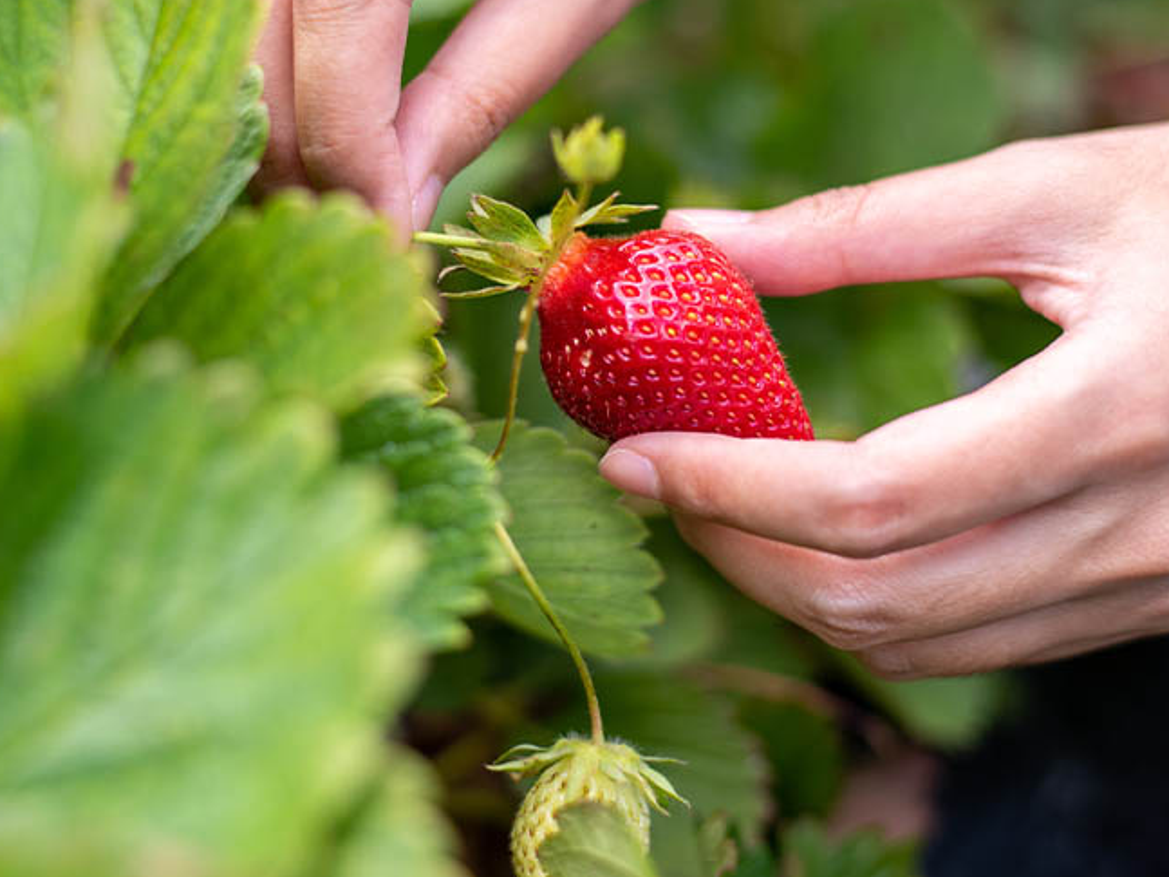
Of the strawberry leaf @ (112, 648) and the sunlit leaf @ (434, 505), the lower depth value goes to the strawberry leaf.
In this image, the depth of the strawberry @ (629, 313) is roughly 256 millimeters.
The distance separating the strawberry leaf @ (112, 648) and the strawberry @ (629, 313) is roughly 111 millimeters.
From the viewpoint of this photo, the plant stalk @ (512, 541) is 252 millimeters away.
